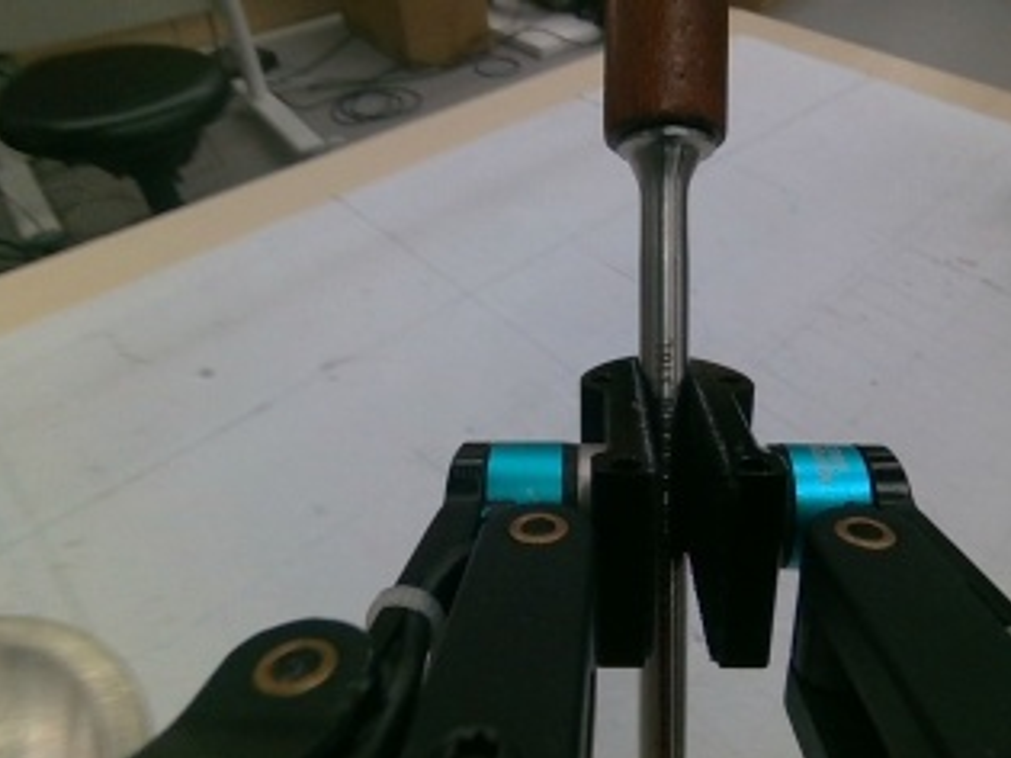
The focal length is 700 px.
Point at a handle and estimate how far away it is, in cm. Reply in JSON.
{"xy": [665, 33], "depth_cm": 9.7}
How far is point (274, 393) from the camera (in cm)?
30.3
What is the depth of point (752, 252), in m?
0.383
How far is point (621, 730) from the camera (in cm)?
20.9
